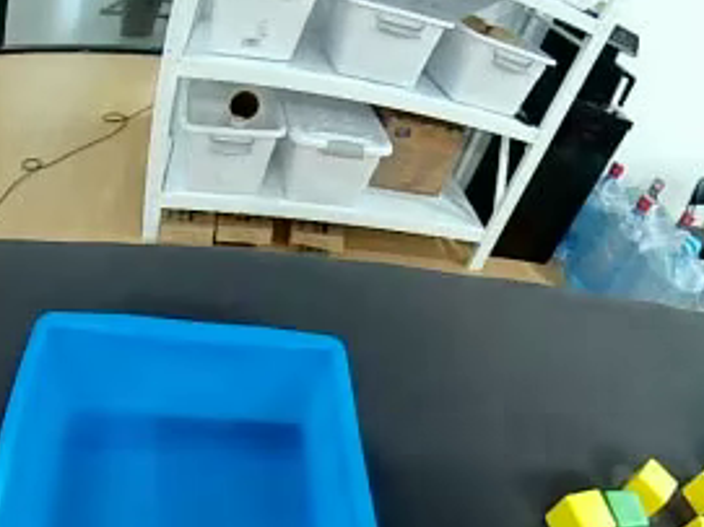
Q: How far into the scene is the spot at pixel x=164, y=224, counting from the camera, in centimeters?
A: It's 159.0 centimeters away.
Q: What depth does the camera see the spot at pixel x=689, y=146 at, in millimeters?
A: The spot at pixel x=689, y=146 sits about 2172 millimeters away.
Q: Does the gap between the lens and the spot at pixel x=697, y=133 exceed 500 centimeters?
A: no
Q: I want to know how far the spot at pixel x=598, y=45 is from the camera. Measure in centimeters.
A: Its depth is about 139.5 centimeters.
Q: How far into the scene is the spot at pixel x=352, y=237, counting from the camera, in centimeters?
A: It's roughly 182.9 centimeters from the lens.
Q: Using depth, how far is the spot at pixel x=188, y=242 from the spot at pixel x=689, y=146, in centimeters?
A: Somewhere around 215.8 centimeters.
